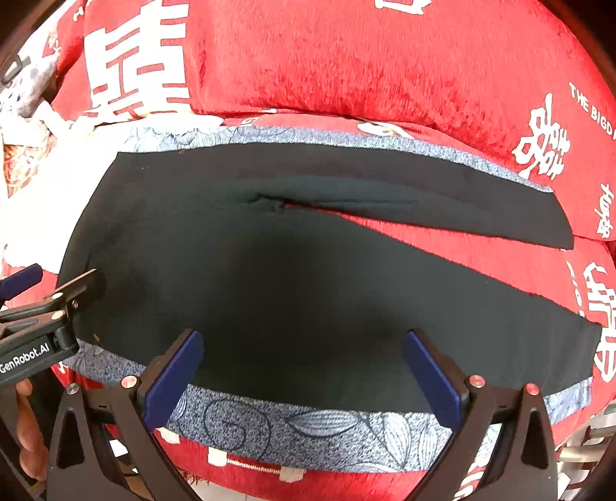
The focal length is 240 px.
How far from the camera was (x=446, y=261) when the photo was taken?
0.18m

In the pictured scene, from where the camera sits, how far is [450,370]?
2.74 inches

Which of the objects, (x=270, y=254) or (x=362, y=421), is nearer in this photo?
(x=362, y=421)

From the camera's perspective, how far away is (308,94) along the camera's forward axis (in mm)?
315

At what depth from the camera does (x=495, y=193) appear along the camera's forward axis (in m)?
0.24

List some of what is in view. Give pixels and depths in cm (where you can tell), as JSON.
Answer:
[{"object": "red sofa seat", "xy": [481, 262], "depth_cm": 18.9}, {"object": "red back cushion", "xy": [347, 58]}, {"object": "blue-grey patterned band", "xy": [308, 424]}]

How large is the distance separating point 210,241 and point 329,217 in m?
0.10

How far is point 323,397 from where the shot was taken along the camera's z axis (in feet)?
0.46

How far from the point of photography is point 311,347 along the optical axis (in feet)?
0.51

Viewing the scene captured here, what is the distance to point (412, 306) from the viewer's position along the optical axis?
0.17 m

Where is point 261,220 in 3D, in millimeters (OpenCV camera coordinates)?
(-34, -34, 192)

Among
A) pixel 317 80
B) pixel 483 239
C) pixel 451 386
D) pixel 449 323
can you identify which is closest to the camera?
pixel 451 386

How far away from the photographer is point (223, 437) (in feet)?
0.42

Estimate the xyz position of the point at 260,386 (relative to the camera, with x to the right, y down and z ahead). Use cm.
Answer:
(-2.9, 8.4, 14.3)

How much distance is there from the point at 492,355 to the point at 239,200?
0.26m

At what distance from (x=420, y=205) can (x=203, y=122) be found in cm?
36.2

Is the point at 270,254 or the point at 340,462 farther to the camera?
the point at 270,254

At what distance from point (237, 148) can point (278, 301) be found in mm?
209
